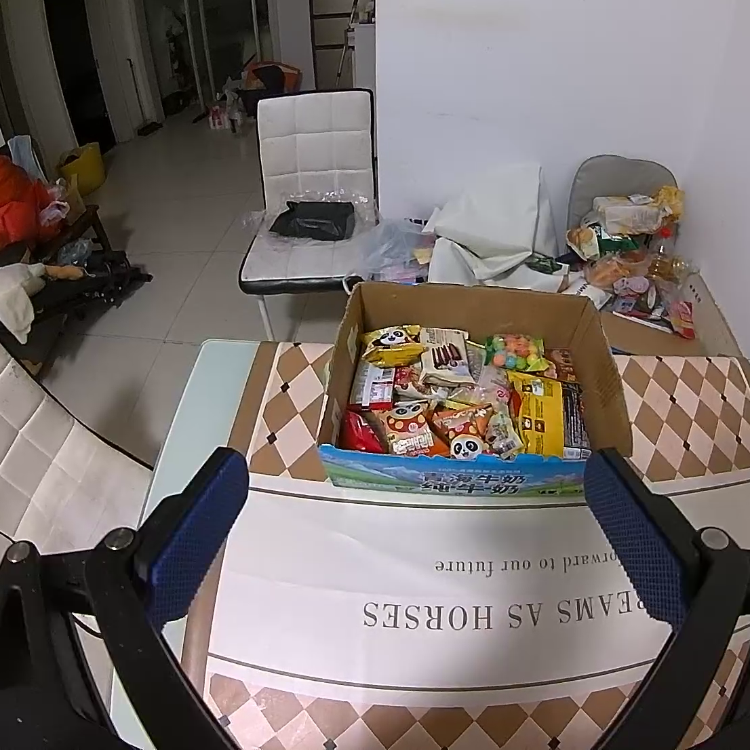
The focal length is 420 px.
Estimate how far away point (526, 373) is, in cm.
55.4
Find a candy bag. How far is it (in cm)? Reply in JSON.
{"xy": [390, 347], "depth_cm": 53.2}
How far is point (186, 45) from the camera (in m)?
3.286
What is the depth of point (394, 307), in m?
0.581
